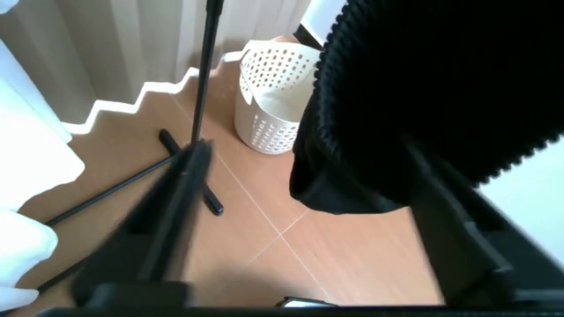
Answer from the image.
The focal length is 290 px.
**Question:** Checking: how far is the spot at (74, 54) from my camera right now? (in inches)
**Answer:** ~33.4 in.

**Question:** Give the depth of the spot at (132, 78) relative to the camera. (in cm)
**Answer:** ~104.6 cm.

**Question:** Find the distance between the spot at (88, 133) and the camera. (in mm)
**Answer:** ~1058 mm.

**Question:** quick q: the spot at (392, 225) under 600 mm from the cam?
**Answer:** No.

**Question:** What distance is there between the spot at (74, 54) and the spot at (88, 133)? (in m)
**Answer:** ~0.320 m.

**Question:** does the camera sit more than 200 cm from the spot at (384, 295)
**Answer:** No.

